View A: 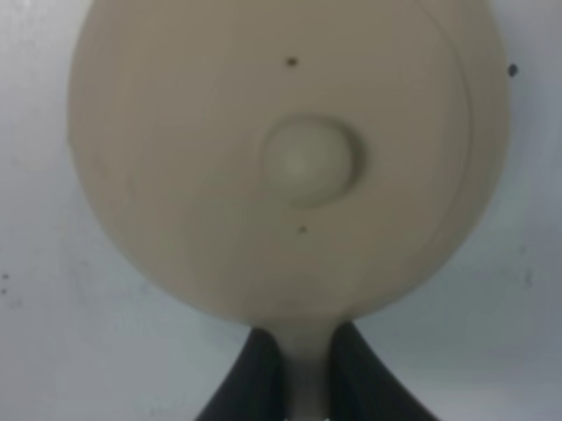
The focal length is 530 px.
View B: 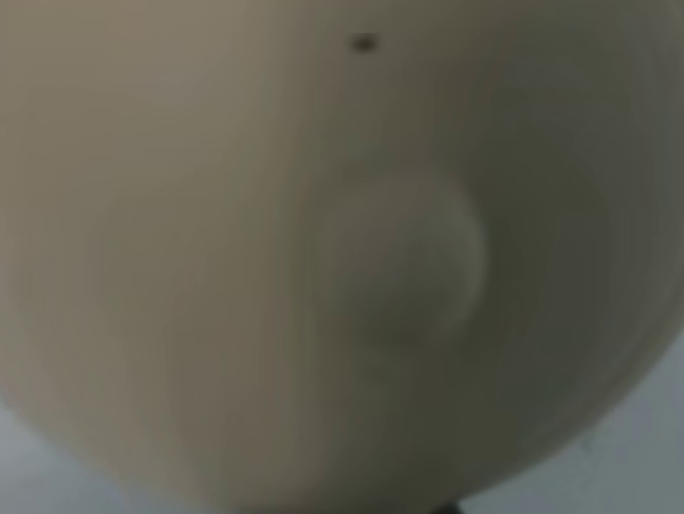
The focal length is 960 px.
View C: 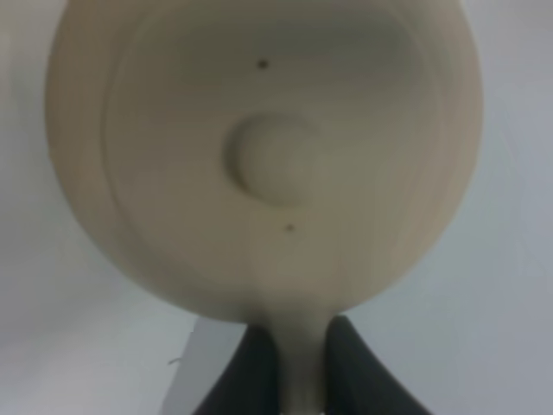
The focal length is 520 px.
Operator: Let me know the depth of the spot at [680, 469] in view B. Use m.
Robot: 0.194
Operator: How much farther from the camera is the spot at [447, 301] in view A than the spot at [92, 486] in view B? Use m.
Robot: 0.025
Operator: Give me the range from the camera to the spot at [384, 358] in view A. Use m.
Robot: 0.192
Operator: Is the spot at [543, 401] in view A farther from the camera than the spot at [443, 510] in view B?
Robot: yes
